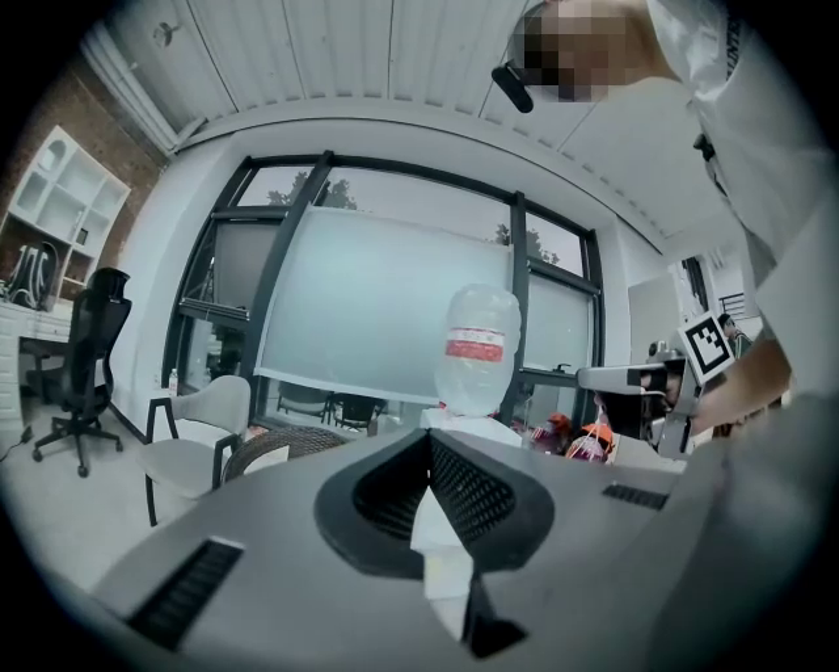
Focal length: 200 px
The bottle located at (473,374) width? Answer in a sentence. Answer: In reality, the bottle located at (473,374) is 230mm wide.
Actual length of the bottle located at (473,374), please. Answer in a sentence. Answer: Measured along its longest side, the bottle located at (473,374) is about 431mm.
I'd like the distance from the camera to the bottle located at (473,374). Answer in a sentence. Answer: The image puts the bottle located at (473,374) at a depth of 601mm.
